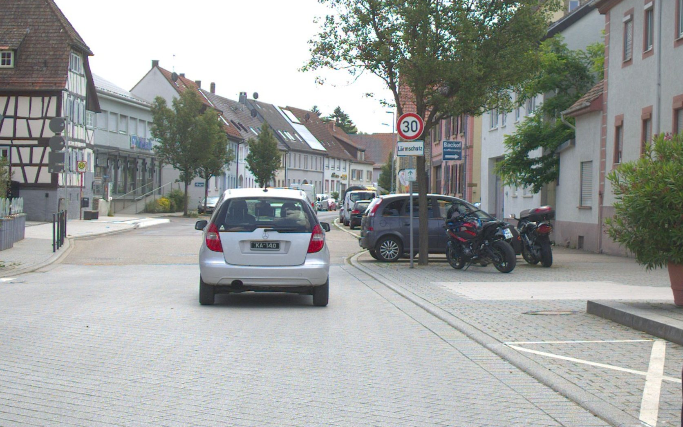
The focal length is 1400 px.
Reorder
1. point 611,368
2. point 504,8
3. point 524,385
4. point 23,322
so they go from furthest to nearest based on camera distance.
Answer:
point 504,8, point 23,322, point 611,368, point 524,385

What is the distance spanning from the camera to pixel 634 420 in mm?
9108

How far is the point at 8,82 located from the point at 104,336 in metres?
57.9

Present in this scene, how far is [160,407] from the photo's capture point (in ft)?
32.4

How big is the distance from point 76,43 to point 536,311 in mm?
56042

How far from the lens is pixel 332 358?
12.7 metres

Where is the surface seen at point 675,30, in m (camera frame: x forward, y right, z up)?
(32.97, 7.89, 4.30)

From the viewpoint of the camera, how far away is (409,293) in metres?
21.6

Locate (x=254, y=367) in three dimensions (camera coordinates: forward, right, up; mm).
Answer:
(12000, -746, -1314)

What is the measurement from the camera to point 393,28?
102 feet

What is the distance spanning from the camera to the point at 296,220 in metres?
18.3

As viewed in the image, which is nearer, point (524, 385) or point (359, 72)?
point (524, 385)

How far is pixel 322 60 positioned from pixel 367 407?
2196 centimetres

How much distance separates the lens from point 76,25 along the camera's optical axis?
71.3 metres

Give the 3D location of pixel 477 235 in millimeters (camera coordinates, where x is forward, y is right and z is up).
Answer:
(28190, 2739, -441)

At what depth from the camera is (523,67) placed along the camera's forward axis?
30162mm

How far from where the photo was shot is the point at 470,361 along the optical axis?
12694 mm

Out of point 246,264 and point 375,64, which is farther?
point 375,64

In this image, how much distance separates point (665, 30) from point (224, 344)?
74.7 feet

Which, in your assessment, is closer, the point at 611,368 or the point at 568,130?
the point at 611,368

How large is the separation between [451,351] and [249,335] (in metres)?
2.35

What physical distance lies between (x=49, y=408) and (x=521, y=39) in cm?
2158

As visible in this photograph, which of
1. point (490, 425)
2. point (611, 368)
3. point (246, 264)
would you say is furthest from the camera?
point (246, 264)
